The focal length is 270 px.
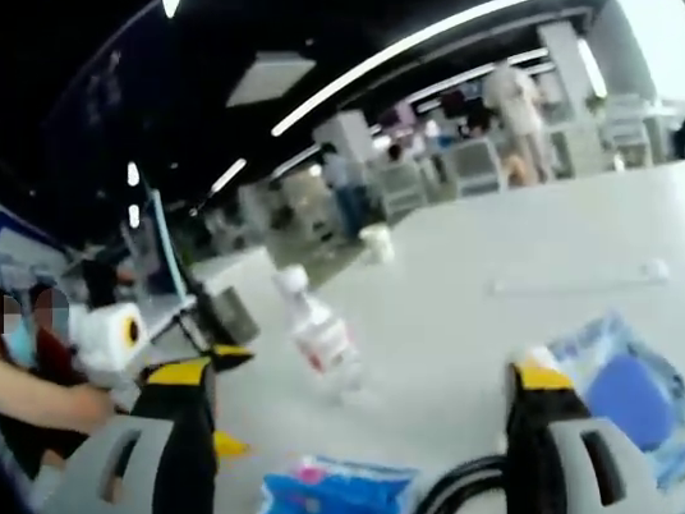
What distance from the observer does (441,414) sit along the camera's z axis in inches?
8.94

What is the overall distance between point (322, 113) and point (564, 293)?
5818mm

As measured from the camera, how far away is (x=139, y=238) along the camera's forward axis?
0.611 m

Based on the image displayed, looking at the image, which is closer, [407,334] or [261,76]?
[407,334]

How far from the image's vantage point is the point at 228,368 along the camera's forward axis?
27.3 cm

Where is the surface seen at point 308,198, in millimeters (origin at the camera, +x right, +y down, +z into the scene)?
(-698, -1186, 5455)

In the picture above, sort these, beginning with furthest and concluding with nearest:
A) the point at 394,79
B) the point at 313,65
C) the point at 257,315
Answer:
the point at 394,79, the point at 313,65, the point at 257,315

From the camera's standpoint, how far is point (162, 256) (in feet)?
1.622

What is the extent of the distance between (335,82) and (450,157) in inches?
108.93

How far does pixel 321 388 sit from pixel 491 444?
23.6cm

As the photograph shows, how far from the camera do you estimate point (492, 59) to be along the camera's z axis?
3535 millimetres

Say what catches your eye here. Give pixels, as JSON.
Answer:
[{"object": "blue pouch", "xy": [631, 398]}]

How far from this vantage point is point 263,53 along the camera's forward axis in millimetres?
2181

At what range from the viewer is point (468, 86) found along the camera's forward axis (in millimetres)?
2441

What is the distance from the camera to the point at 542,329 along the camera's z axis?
0.827 feet

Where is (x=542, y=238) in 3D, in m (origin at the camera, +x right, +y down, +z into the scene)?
(0.389, -0.033, 0.426)

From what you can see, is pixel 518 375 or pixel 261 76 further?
pixel 261 76

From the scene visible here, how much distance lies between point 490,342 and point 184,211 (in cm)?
545.3
